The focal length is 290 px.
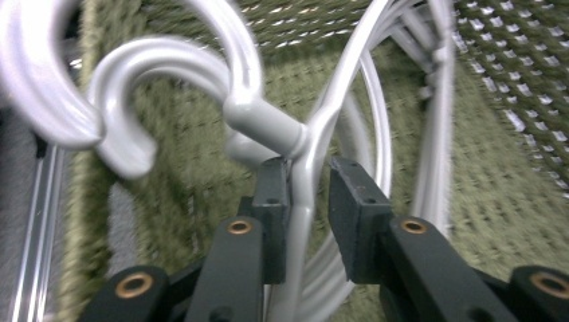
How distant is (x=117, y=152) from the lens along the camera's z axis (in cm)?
8.8

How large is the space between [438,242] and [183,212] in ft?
0.532

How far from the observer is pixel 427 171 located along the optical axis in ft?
0.652

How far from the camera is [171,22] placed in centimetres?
20.7

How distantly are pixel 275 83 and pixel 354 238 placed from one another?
0.184 m

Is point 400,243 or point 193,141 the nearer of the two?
point 400,243

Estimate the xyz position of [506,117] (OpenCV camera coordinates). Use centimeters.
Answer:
(16.8, -3.3, 21.9)

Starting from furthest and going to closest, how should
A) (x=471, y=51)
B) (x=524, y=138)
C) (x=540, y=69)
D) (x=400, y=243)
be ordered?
(x=471, y=51), (x=524, y=138), (x=540, y=69), (x=400, y=243)

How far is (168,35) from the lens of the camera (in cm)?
21.5

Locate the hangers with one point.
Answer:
[302, 144]

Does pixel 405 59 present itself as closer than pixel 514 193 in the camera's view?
No

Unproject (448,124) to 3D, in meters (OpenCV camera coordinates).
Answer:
(0.115, -0.026, 0.203)

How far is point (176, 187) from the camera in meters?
0.191

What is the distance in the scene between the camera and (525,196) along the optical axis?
0.651 ft

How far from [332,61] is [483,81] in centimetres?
12.3

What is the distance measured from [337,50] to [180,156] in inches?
6.31

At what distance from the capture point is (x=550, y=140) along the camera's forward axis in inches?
7.53

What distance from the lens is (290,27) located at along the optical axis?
237mm
